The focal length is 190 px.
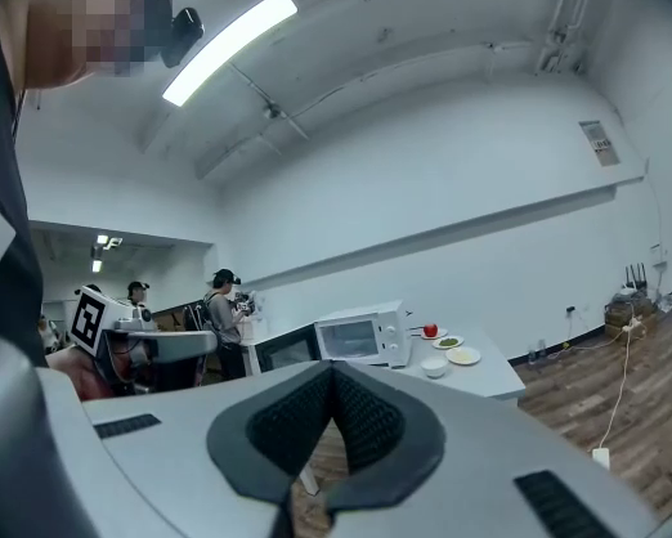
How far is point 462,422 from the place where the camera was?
0.045 meters

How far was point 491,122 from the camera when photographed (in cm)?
132.2

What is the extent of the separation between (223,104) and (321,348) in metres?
2.527

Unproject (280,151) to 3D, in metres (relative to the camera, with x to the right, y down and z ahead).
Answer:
(-0.743, -1.557, 2.297)

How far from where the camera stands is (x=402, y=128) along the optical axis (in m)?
1.697

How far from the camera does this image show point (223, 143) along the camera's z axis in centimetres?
208.7

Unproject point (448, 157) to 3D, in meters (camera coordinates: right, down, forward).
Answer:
(1.050, -1.045, 1.522)

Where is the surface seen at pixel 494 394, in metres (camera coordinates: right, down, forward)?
(0.428, 0.340, 0.381)

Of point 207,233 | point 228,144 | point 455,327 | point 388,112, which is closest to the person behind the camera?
point 455,327

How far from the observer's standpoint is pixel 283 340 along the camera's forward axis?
0.780m

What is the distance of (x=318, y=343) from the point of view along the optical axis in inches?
36.64

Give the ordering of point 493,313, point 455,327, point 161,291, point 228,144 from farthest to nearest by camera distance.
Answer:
point 161,291, point 228,144, point 493,313, point 455,327

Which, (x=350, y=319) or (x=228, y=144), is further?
(x=228, y=144)

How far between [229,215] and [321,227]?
1.618 m

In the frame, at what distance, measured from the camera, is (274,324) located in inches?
96.57

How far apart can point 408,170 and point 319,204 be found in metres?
0.977

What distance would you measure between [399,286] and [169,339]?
1862mm

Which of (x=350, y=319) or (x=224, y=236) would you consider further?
(x=224, y=236)

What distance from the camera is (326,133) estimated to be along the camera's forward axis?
2.053 m

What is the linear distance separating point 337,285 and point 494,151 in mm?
2078

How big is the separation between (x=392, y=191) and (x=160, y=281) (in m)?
5.259

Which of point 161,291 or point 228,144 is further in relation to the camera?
point 161,291

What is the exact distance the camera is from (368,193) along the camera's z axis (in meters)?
1.841
